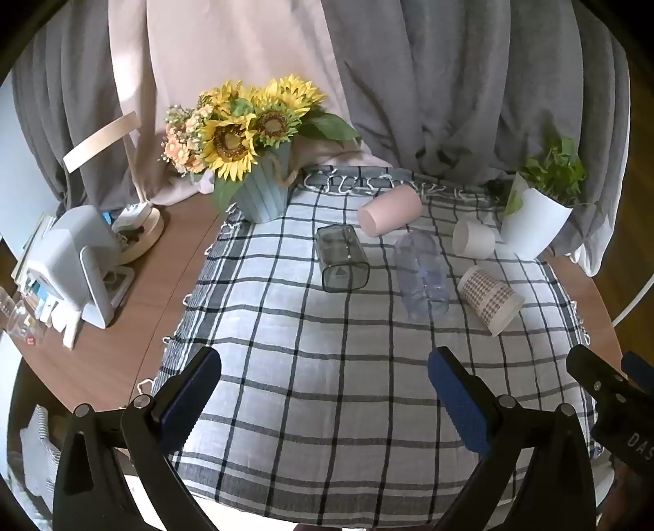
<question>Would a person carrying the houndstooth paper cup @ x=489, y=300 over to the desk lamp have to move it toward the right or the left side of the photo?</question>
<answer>left</answer>
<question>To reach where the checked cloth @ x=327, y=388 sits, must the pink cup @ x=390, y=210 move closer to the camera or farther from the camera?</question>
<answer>closer</answer>
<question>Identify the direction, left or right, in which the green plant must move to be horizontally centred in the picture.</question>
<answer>left</answer>
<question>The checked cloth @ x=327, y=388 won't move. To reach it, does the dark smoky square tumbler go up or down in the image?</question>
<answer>down</answer>
